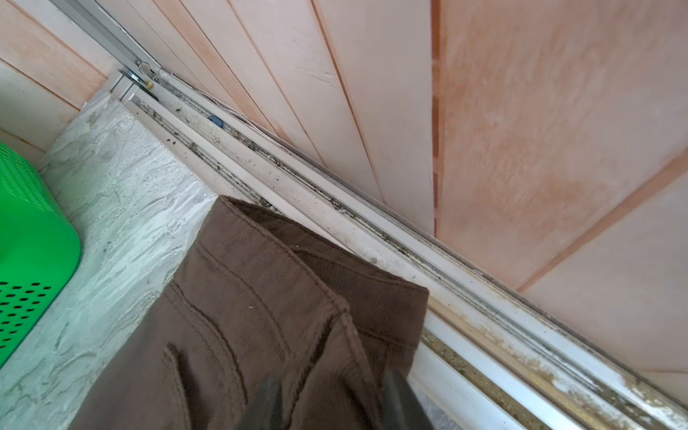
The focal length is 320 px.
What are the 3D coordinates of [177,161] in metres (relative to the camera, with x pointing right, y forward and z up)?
(-0.162, 0.296, 0.049)

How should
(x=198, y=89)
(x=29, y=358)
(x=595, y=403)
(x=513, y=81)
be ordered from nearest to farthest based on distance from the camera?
(x=513, y=81), (x=595, y=403), (x=29, y=358), (x=198, y=89)

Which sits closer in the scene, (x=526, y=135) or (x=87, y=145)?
(x=526, y=135)

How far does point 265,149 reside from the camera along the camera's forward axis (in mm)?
333

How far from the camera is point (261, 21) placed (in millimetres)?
154

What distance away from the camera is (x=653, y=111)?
0.245ft

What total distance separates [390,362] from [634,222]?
0.420 feet

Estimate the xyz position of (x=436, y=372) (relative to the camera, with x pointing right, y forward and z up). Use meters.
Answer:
(0.057, 0.200, -0.091)

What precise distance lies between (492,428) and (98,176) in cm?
40.2

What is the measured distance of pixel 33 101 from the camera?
0.368 meters

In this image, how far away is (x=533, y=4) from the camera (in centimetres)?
7.1

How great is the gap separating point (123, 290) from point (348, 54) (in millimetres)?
266

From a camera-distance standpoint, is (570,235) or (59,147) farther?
(59,147)

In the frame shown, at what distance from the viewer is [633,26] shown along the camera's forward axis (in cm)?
6.4

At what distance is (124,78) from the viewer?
403mm

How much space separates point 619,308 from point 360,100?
0.509 ft

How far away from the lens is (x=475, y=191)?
0.157 meters

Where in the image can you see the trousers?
(241, 283)
